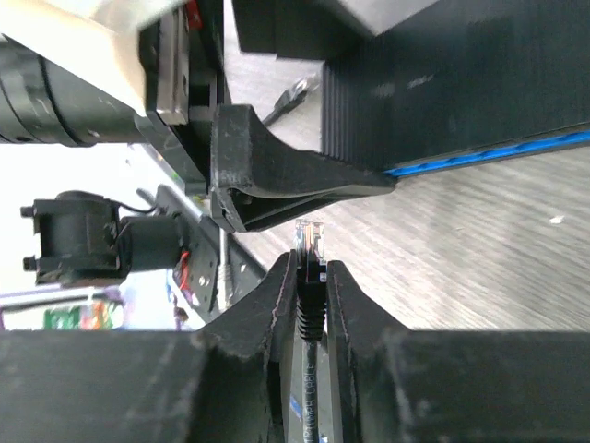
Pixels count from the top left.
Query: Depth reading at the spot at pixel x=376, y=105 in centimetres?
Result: 18.2
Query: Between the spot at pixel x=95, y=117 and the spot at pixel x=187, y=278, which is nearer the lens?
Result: spot at pixel x=95, y=117
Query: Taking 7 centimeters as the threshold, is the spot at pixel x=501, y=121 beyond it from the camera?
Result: Yes.
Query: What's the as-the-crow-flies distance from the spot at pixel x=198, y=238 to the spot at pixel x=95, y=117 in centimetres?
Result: 28.9
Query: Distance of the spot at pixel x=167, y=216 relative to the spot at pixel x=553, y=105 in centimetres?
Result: 40.2
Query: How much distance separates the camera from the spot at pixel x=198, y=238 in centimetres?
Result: 42.4
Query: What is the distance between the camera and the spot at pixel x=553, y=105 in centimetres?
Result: 12.0
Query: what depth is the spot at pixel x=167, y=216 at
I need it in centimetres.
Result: 45.3
